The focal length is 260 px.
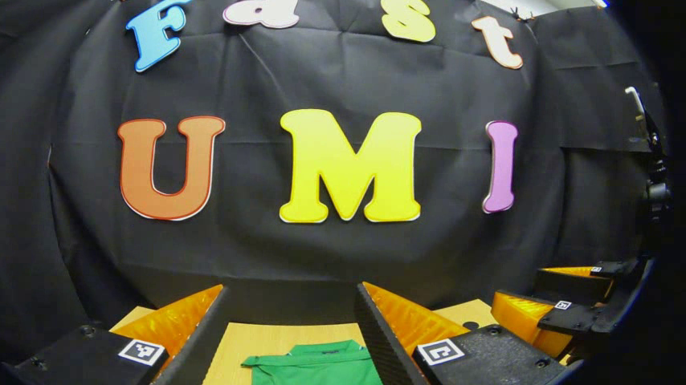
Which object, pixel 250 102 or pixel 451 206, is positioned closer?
pixel 250 102

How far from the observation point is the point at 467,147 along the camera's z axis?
2.119ft

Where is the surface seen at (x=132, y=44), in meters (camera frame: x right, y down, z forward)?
(-0.623, -0.527, 0.454)

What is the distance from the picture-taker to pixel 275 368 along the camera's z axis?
1.335 feet

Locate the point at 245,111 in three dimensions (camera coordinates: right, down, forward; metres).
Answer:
(-0.226, -0.218, 0.548)

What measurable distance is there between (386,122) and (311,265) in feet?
1.387

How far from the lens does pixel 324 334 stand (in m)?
0.568

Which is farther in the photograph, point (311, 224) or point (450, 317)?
point (450, 317)

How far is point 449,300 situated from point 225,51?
103.7 cm

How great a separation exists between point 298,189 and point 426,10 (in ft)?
2.630

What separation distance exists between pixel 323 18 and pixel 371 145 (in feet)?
1.482

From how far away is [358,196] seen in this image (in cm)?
58.5

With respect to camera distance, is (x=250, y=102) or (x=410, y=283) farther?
(x=410, y=283)

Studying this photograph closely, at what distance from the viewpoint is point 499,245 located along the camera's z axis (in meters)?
0.690

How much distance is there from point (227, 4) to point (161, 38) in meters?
0.234

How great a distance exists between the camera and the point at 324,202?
0.577 m

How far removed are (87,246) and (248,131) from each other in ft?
2.024

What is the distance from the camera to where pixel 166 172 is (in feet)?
1.688

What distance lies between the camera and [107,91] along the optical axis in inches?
17.23

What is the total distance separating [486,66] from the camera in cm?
64.5

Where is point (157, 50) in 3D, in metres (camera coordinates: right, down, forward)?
(-0.511, -0.470, 0.484)
